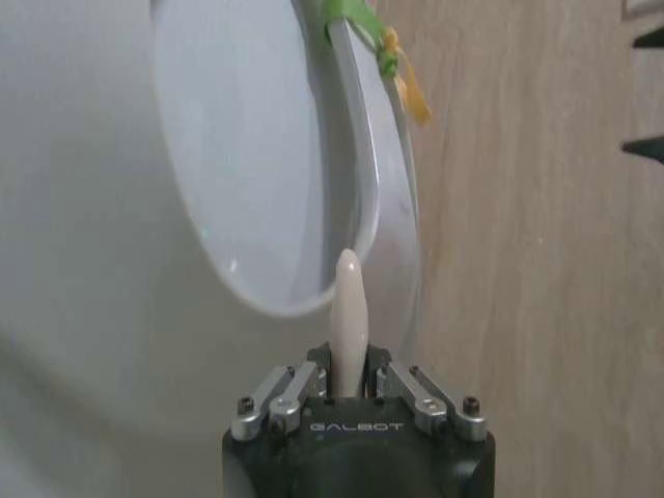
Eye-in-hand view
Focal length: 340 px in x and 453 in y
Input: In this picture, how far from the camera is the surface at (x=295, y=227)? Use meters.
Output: I'd estimate 0.331 meters.
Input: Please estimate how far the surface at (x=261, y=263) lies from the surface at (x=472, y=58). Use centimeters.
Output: 67.8 centimeters
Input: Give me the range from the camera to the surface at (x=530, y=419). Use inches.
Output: 20.7 inches or so.
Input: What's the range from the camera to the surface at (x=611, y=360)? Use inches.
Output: The surface at (x=611, y=360) sits about 19.1 inches away.
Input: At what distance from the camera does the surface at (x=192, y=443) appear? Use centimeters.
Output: About 21.8 centimeters.
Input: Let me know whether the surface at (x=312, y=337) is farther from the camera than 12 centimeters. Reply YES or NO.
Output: YES
